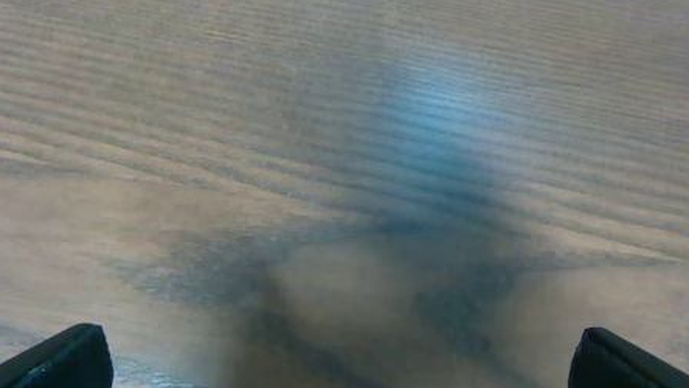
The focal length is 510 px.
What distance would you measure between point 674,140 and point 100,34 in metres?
0.276

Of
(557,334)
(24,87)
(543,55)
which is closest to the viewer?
(557,334)

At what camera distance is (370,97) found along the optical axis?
0.762 ft

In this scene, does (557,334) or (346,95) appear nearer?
(557,334)

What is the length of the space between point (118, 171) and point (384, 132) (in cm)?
11.5

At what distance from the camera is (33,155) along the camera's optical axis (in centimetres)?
20.7

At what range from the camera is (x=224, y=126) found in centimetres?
22.0

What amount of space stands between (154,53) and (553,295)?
204 millimetres

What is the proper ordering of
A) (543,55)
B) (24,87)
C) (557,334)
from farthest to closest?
(543,55), (24,87), (557,334)

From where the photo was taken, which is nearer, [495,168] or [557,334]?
[557,334]

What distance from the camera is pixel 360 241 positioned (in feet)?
0.674

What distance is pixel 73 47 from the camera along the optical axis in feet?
0.753

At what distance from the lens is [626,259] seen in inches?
8.35

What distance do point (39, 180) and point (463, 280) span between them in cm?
17.7

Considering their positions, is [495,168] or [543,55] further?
[543,55]

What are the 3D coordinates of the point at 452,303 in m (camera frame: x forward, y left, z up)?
(0.199, -0.042, -0.042)

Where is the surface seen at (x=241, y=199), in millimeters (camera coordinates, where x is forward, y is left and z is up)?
(208, 43, -2)

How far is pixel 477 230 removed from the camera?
21.1 centimetres

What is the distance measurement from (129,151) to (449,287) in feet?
0.473

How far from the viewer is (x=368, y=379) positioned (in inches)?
7.30

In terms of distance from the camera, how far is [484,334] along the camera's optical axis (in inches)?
7.69

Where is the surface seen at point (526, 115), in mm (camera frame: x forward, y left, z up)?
(236, -85, 37)

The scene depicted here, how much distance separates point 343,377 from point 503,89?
0.492 feet
